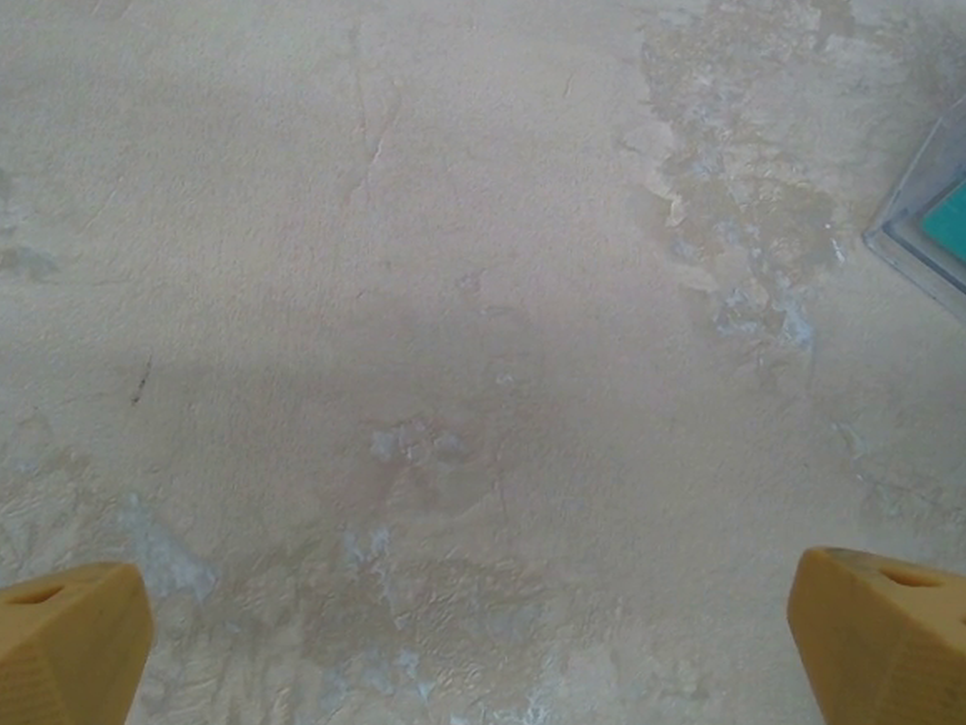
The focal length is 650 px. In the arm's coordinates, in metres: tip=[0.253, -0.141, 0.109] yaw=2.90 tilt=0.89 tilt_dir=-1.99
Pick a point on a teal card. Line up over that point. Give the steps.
Teal card: pixel (960, 225)
Going straight down, the gripper lands at: (387, 606)
Gap right in the image ~ 0.217 m
Gap up in the image ~ 0.142 m
Image right, in the arm's axes = (cos(yaw), sin(yaw)) = (cos(2.90), sin(2.90)) = (-0.971, 0.239)
Image up, in the arm's axes = (-sin(yaw), cos(yaw)) = (-0.239, -0.971)
Move = gap right * image right + gap up * image up = 0.217 * (-0.971, 0.239) + 0.142 * (-0.239, -0.971) = (-0.245, -0.086) m
Target = tip + move = (0.253, -0.141) + (-0.245, -0.086) = (0.008, -0.227) m
Distance to move = sqrt((-0.245)**2 + (-0.086)**2) = 0.260 m
Lined up already (within 0.02 m)? 0.260 >= 0.02, so no
